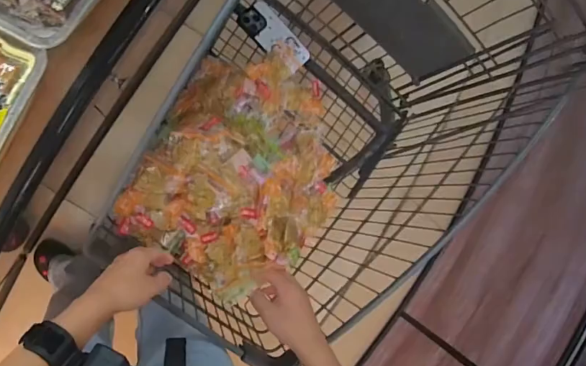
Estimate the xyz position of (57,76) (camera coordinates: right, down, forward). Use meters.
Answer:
(-0.265, -0.135, 0.460)

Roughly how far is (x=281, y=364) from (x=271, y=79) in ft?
1.623

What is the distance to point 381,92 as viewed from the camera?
2.917 feet

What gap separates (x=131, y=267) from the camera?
42.6cm

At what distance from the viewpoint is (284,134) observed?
840 millimetres

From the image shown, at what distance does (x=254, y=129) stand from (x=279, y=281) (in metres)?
0.354

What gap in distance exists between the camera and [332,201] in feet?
2.895

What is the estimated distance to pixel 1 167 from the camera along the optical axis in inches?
17.30

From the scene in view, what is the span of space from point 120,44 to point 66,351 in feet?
1.214

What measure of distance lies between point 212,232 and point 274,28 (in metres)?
0.405

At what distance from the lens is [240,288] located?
75.6cm

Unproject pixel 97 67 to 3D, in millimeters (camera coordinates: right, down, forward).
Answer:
(-224, -145, 485)

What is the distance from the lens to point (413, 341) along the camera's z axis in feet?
4.252

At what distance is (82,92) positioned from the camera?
1.588 feet

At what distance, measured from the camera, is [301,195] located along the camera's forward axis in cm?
81.7

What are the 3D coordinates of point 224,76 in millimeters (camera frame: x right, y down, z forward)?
(-110, -185, 751)
